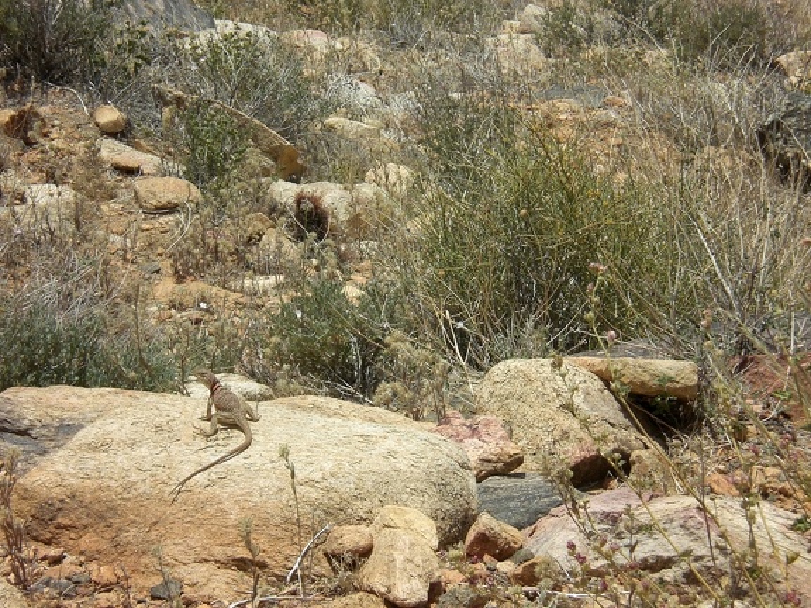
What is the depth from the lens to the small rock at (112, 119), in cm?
829.7
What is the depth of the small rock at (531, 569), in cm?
288.1
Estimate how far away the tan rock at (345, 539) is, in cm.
288.1
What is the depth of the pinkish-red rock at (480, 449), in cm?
385.7
